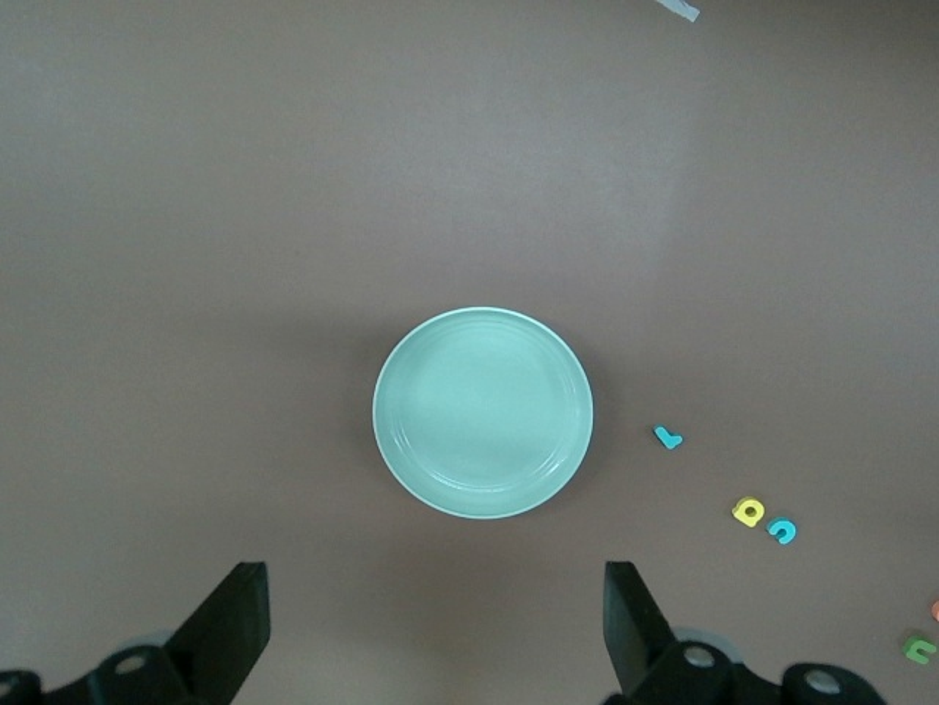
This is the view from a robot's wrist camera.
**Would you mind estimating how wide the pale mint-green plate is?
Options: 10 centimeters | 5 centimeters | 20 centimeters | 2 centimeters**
20 centimeters

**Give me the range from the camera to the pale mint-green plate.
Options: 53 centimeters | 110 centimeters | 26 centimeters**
53 centimeters

